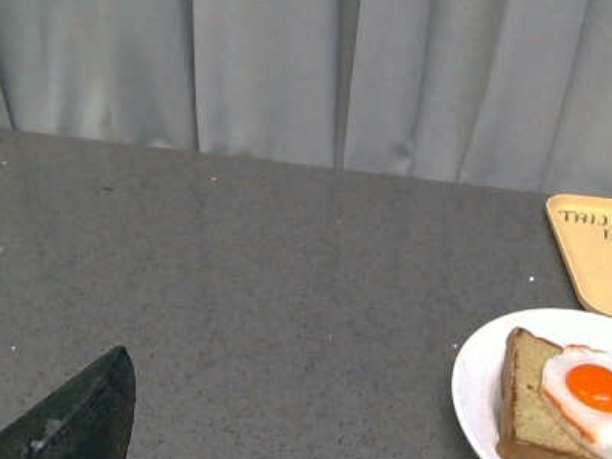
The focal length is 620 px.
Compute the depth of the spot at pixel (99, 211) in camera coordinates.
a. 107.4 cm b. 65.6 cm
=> b
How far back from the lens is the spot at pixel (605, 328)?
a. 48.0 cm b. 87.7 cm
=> a
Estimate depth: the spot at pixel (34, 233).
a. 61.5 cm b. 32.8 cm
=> a
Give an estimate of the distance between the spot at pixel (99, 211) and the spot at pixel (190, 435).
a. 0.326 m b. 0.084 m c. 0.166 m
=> a
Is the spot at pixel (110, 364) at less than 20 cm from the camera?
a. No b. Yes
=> b
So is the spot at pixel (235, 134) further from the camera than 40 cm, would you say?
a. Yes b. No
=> a
